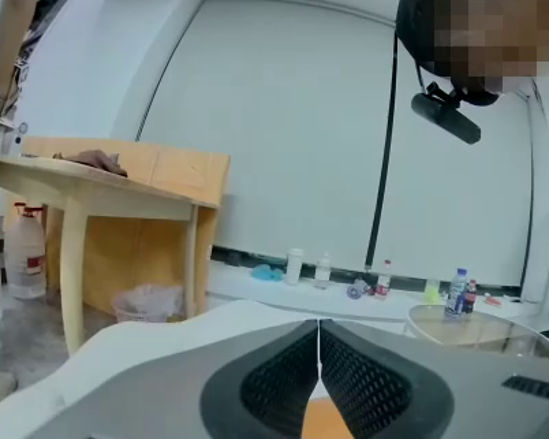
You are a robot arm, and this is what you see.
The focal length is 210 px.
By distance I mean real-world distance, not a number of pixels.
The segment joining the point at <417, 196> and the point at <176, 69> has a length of 199.7 cm.
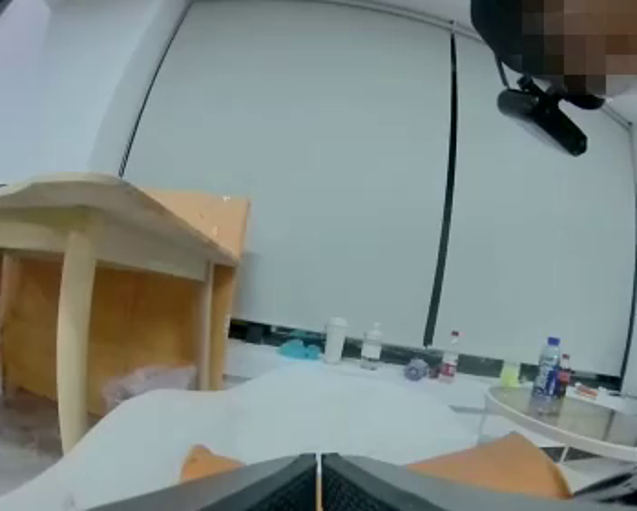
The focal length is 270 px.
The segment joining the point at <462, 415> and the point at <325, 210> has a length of 111.7 cm.
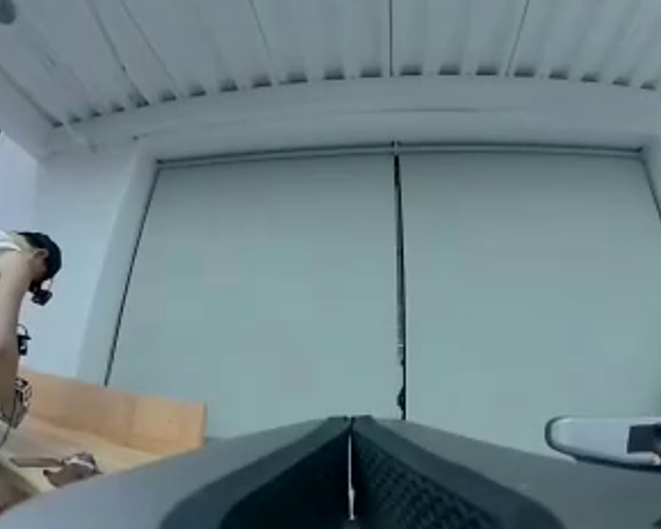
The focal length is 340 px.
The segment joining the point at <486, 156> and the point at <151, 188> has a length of 233.9 cm.
